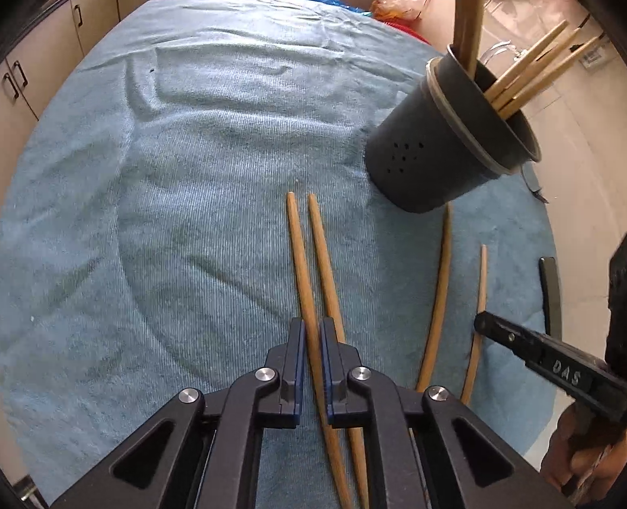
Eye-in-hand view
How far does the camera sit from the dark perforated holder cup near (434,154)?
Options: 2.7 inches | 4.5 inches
4.5 inches
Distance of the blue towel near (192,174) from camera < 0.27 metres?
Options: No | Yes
Yes
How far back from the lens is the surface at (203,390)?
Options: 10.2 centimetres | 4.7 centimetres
10.2 centimetres
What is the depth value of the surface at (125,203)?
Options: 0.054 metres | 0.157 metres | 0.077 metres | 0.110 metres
0.110 metres
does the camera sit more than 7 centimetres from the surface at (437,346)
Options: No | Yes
Yes
